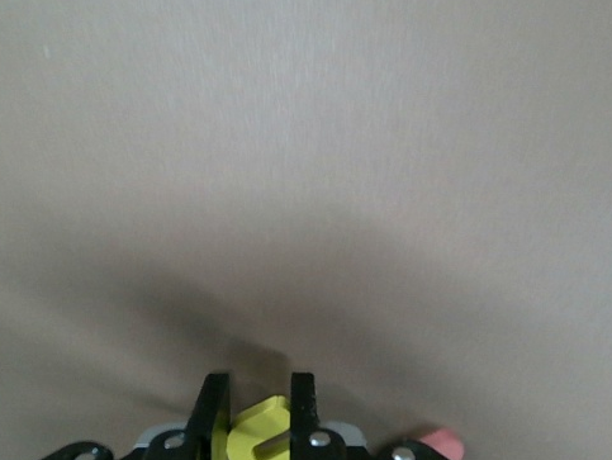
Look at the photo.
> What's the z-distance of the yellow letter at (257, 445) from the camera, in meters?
Estimated at 0.154 meters.
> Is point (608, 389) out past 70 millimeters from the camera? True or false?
True.
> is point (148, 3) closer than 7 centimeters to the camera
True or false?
False.
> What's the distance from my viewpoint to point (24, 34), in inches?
Roughly 5.9 inches.
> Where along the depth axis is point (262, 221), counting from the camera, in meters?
About 0.160 meters from the camera.
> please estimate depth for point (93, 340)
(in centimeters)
Looks like 16.2 centimeters.
